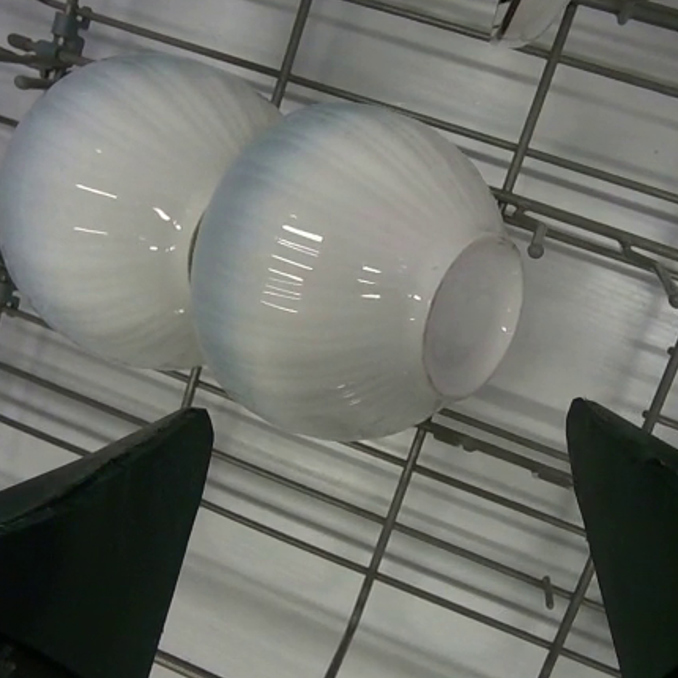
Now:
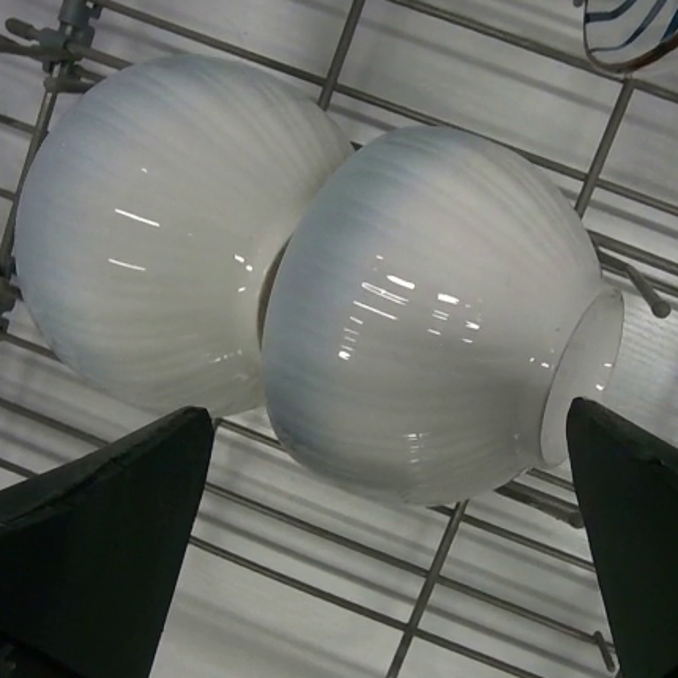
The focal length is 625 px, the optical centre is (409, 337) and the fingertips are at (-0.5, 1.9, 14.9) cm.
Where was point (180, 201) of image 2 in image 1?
[126, 174]
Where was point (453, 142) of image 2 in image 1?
[352, 111]
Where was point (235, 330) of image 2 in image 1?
[173, 280]
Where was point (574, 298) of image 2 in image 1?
[452, 242]
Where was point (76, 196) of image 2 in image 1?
[42, 174]
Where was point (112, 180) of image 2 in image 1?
[71, 160]
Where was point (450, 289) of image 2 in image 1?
[337, 235]
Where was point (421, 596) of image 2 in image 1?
[380, 542]
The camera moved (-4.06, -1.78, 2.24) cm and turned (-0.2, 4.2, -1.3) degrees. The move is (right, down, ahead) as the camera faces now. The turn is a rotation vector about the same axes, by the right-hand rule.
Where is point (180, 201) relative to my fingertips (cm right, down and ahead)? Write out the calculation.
In image 1: (126, 174)
Lens distortion: small
Corrected for the turn = (126, 174) rotated by (0.2, -4.2, 1.3) degrees = (73, 158)
Shift in x = 73 - 180 = -107 px
Pixels from centre = 73 - 409 = -336 px
Depth = (focal length * move right - pixels from centre * move ahead) / shift = (625 * (-4.06) - (-336) * 2.24) / (-107) = (-2537.5 - (-752.64)) / (-107) = -1784.86 / (-107) = 16.7 cm
Right of the camera = (x - centre x) * depth / focal length = (180 - 409) * 16.7 / 625 = -6.1 cm
Down from the camera = (y - centre y) * depth / focal length = (201 - 337) * 16.7 / 625 = -3.6 cm
From the fingertips = (right, down, depth) - fingertips = (-6.1, -3.6, 16.7) - (-0.5, 1.9, 14.9) = (-5.6, -5.5, 1.8) cm
Between the fingers? no
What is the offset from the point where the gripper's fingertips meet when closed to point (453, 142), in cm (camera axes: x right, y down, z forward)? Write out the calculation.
In image 1: (352, 111)
Lens distortion: small
Corrected for the turn = (352, 111) rotated by (0.2, -4.2, 1.3) degrees = (311, 105)
Shift in x = 311 - 453 = -142 px
Pixels from centre = 311 - 409 = -98 px
Depth = (focal length * move right - pixels from centre * move ahead) / shift = (625 * (-4.06) - (-98) * 2.24) / (-142) = (-2537.5 - (-219.52)) / (-142) = -2317.98 / (-142) = 16.3 cm
Right of the camera = (x - centre x) * depth / focal length = (453 - 409) * 16.3 / 625 = 1.1 cm
Down from the camera = (y - centre y) * depth / focal length = (142 - 337) * 16.3 / 625 = -5.1 cm
From the fingertips = (right, down, depth) - fingertips = (1.1, -5.1, 16.3) - (-0.5, 1.9, 14.9) = (1.6, -7.0, 1.4) cm
Between the fingers? no
